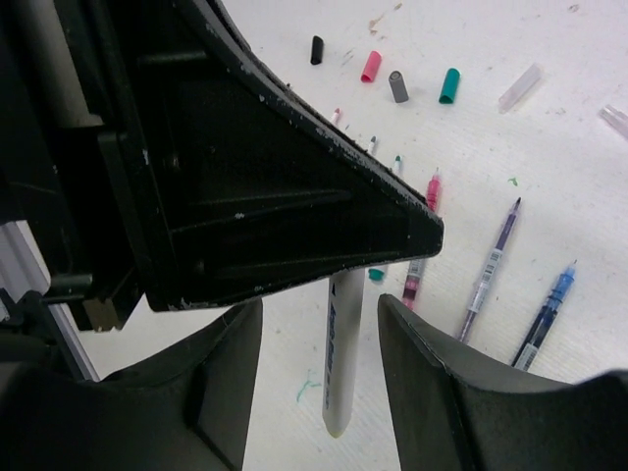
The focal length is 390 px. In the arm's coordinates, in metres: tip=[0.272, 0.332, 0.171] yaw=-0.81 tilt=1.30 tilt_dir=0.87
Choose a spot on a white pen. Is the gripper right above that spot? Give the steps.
White pen: pixel (339, 364)
Where the gripper would land: (318, 288)
Offset right in the image ≈ 0.004 m
Offset up in the image ≈ -0.027 m
Image right, in the arm's axes = (cos(yaw), sin(yaw)) = (cos(-0.81), sin(-0.81)) = (0.689, -0.724)
Image up, in the arm's axes = (-sin(yaw), cos(yaw)) = (0.724, 0.689)
Move = offset right * image right + offset up * image up = 0.004 * (0.689, -0.724) + (-0.027) * (0.724, 0.689) = (-0.017, -0.021) m
New position = tip + move = (0.272, 0.332) + (-0.017, -0.021) = (0.255, 0.311) m
Distance to move = sqrt((-0.017)^2 + (-0.021)^2) = 0.027 m
Lined up (within 0.02 m)? 0.027 >= 0.02, so no
